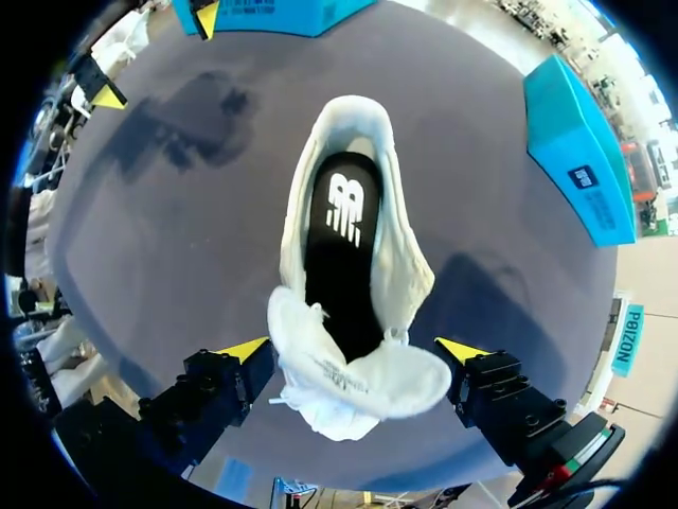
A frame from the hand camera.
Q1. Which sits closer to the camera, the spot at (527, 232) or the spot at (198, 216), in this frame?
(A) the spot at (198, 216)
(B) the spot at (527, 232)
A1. (A)

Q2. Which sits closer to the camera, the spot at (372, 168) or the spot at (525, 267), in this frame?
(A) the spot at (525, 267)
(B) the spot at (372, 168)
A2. (B)

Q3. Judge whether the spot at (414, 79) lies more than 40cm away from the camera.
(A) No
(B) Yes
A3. (A)

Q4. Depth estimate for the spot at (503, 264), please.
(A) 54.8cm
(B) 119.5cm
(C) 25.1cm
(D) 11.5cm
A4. (C)

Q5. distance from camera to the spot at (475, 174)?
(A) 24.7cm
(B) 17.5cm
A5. (A)

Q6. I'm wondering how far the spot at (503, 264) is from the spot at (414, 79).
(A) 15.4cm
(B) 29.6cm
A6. (B)

